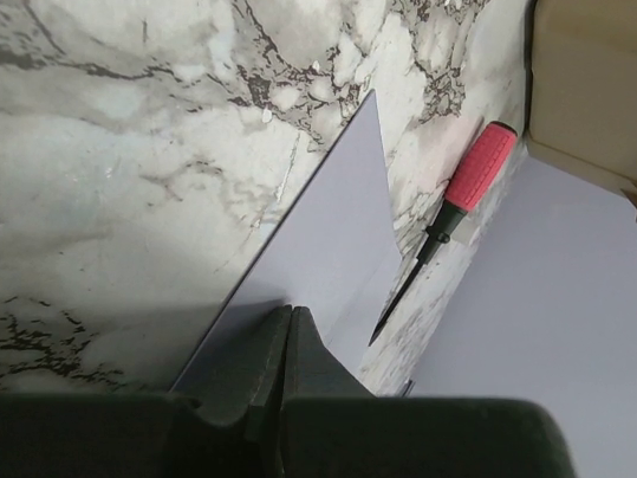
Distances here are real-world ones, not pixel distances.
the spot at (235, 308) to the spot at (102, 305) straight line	5 centimetres
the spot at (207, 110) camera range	8 centimetres
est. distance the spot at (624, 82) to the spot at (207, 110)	27 centimetres
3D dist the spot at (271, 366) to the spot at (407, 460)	7 centimetres
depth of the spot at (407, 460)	3 centimetres
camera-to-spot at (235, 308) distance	12 centimetres
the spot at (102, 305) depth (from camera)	8 centimetres
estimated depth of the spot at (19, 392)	7 centimetres
